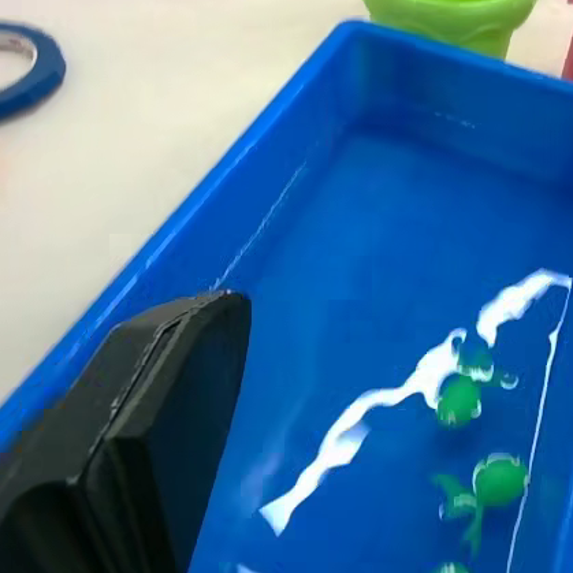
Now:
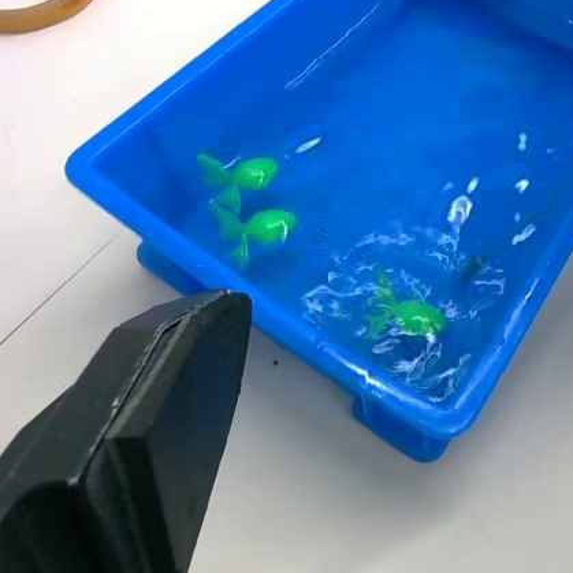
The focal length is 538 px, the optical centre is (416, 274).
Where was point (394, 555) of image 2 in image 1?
out of view
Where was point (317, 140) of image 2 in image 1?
hidden
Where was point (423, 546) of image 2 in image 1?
out of view
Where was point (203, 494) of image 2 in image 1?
on the gripper
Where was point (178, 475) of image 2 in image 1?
on the gripper
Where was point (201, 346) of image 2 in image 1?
on the gripper
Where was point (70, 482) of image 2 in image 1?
on the gripper
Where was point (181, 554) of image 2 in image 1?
on the gripper
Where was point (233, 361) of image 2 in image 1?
on the gripper
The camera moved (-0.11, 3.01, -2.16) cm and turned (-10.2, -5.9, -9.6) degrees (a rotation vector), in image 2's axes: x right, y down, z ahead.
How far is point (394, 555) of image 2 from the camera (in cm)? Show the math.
Match in image 1: out of view, so can't triangulate
Estimated depth ~ 21.3 cm
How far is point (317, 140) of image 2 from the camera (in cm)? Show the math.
Match in image 1: hidden, so can't triangulate
Estimated depth ~ 28.8 cm
